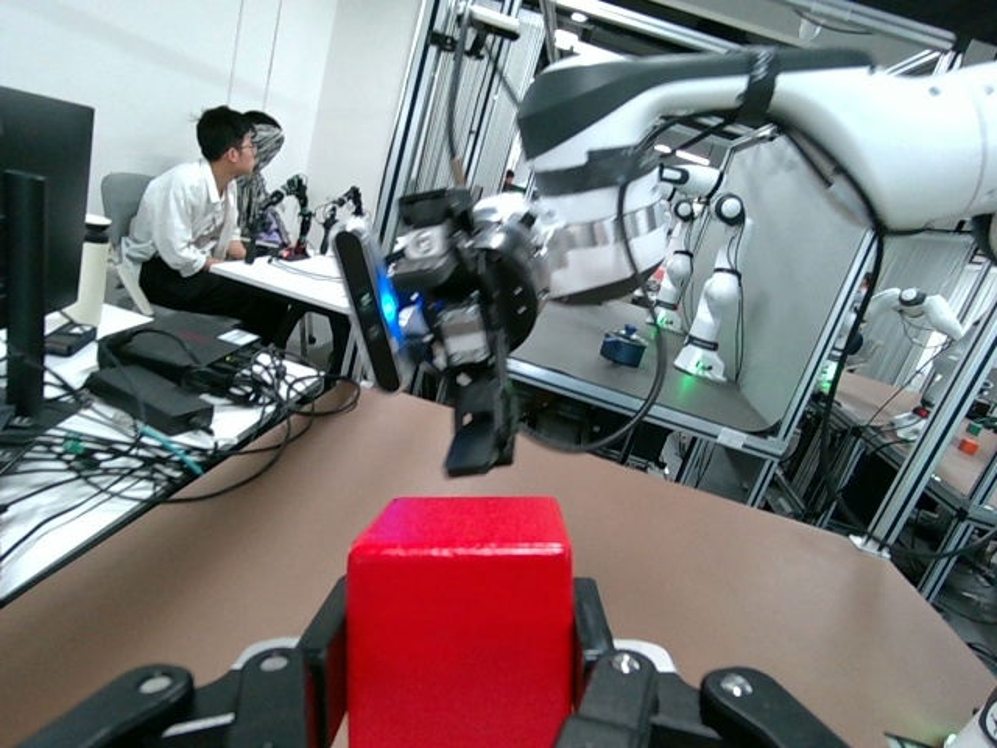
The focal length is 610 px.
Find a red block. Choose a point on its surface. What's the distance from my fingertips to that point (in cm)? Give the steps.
Where the fingertips would meet: at (465, 609), depth ≈ 16.4 cm
Red block: at (458, 583), depth ≈ 12.8 cm
Ahead = object depth - fingertip depth = 12.8 - 16.4 = -3.6 cm
Right of the fingertips ≈ 0.1 cm
Down from the fingertips ≈ -1.9 cm
Distance = √(ahead² + right² + down²) = √((-3.6)² + 0.1² + (-1.9)²) = 4.1 cm
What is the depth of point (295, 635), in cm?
60.1
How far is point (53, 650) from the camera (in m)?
0.509
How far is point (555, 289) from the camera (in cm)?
45.5
